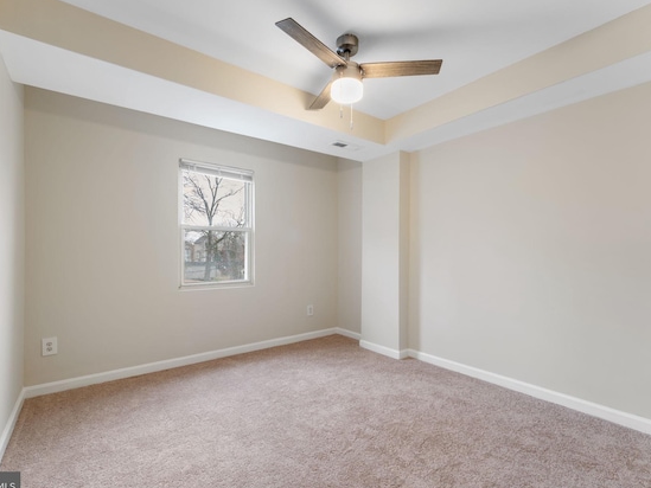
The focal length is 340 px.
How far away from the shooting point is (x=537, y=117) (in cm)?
280

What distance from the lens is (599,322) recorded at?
246 cm

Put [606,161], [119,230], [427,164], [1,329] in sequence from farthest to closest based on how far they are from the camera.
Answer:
1. [427,164]
2. [119,230]
3. [606,161]
4. [1,329]

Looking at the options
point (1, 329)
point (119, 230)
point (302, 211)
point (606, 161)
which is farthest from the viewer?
point (302, 211)

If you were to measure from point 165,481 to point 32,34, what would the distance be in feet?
7.95

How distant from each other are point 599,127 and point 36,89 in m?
4.24

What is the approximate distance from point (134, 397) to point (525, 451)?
2.75 meters

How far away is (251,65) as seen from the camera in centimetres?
251

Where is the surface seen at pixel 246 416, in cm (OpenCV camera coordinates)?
(-56, 122, 241)

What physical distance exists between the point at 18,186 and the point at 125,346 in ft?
5.06

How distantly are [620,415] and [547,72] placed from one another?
2.34 m

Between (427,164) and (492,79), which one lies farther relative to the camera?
(427,164)

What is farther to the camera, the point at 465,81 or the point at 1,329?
the point at 465,81

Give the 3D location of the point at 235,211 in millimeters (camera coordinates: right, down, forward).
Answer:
(-1026, -370, 3876)

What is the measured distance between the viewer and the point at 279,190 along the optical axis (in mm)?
4159

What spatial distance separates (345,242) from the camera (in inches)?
184

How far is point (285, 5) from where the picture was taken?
1.90m

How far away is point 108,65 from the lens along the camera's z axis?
2013 millimetres

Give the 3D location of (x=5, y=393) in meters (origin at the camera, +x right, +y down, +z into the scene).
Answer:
(-1.94, 0.91, 2.03)

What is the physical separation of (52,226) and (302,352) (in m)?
2.64

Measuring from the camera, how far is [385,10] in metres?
1.94

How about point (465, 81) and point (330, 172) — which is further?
point (330, 172)

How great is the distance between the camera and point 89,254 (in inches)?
114
